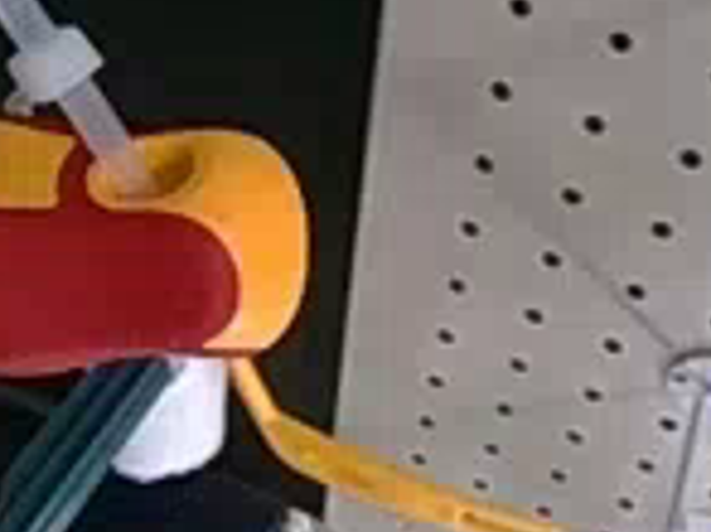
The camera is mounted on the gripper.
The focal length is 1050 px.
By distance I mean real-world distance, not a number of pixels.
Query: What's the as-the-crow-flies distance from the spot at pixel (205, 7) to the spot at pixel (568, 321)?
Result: roughly 16.1 cm
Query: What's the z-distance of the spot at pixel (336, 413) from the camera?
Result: roughly 48.2 cm
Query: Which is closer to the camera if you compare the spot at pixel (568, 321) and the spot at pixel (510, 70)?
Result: the spot at pixel (510, 70)
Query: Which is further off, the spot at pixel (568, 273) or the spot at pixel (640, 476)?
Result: the spot at pixel (640, 476)
